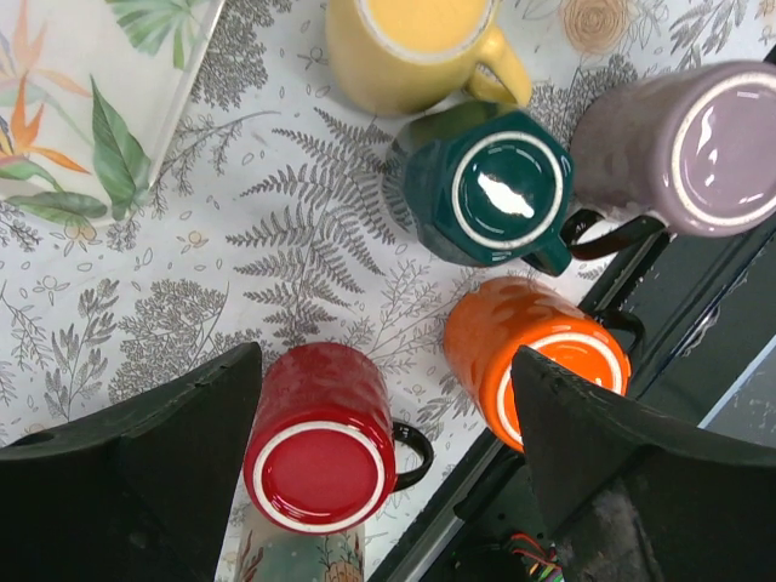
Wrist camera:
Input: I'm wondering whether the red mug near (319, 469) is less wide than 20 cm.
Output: yes
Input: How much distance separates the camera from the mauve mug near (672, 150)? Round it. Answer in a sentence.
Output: I'd estimate 22 cm.
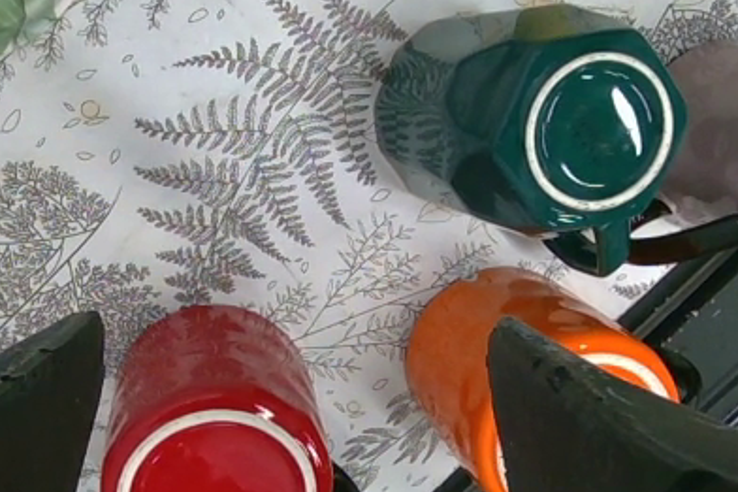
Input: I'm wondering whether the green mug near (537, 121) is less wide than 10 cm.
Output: yes
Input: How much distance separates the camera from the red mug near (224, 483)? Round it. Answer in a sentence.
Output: I'd estimate 25 cm.
